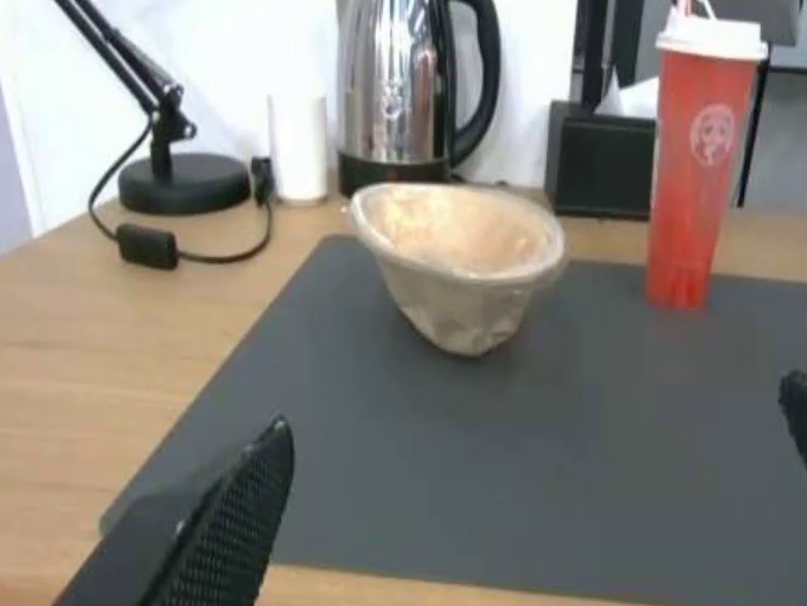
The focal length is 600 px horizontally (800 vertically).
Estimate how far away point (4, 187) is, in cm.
92.5
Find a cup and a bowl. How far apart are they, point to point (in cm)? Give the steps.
Cup: at (713, 58), depth: about 46.9 cm
Bowl: at (462, 234), depth: about 54.2 cm
Offset in the image plane: about 22.1 cm
Depth offset = 54.2 - 46.9 = 7.3 cm
Straight-line distance = sqrt(offset in the image plane^2 + depth offset^2) = sqrt(22.1^2 + 7.3^2) = 23.3 cm
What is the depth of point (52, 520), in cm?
30.5
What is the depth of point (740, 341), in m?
0.512
